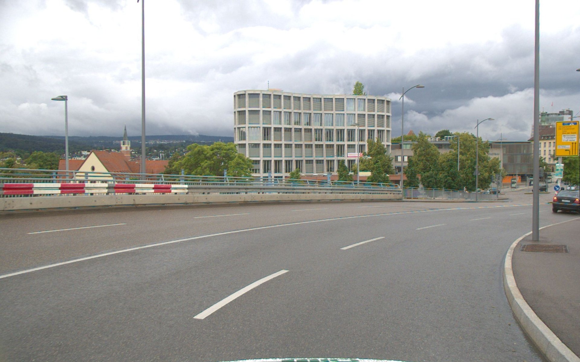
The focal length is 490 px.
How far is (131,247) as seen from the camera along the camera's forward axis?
30.9 feet

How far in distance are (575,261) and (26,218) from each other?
13.9 meters

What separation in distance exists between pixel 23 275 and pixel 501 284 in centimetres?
722

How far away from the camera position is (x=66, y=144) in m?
20.8

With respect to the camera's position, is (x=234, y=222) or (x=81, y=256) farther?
(x=234, y=222)

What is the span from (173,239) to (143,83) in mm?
10097

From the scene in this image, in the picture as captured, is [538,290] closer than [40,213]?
Yes

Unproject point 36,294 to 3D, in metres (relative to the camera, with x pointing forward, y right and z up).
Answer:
(5.85, -3.10, -1.33)

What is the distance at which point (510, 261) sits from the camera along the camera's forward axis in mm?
9282

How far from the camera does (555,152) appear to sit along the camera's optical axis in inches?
2139

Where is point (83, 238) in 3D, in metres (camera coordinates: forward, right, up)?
(10.48, -4.53, -1.24)

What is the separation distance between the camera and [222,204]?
22000 mm

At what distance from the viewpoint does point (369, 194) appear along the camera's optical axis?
34.0m

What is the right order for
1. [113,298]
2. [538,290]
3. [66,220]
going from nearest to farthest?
1. [113,298]
2. [538,290]
3. [66,220]

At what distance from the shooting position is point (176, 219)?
15.5m

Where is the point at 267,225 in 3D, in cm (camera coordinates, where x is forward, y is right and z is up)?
(1460, -82, -136)

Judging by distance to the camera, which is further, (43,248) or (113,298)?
(43,248)

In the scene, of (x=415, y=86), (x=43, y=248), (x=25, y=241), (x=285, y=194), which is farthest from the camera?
(x=415, y=86)

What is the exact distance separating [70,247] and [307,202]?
1891cm

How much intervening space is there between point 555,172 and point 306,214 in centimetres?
4596

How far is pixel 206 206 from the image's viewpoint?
21076 millimetres

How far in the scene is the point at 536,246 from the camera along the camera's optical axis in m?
11.6

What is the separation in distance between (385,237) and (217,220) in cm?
541
